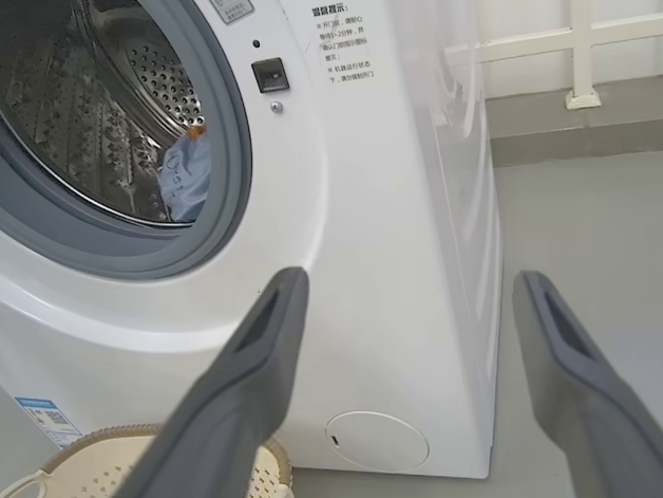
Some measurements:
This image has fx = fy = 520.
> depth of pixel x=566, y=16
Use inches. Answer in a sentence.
In camera coordinates, pixel x=566, y=16 has a depth of 35 inches.
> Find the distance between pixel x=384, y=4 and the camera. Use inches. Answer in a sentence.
Pixel x=384, y=4 appears at a camera distance of 11 inches.
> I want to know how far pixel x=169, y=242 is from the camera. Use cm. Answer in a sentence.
Pixel x=169, y=242 sits 49 centimeters from the camera.
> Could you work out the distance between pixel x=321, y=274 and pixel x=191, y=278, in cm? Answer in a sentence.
Measured in 3D, the distance from pixel x=321, y=274 to pixel x=191, y=278 is 14 centimeters.
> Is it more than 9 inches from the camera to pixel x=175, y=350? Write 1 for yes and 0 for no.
1
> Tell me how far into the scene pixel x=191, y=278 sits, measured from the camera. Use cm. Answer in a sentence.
The camera is separated from pixel x=191, y=278 by 49 centimeters.
